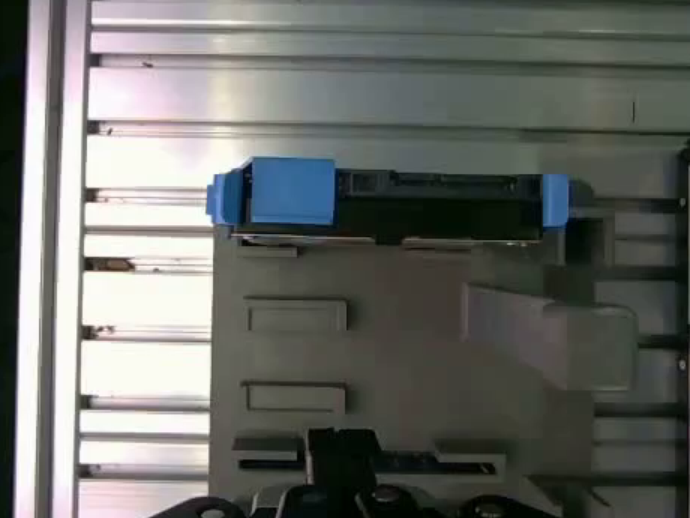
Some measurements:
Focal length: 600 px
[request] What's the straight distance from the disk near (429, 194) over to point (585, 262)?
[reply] Approx. 16.6 centimeters
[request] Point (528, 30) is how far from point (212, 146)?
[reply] Approx. 19.7 centimeters
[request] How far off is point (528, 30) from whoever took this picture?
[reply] Approx. 35.1 centimeters
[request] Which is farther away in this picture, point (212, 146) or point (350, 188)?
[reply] Point (212, 146)
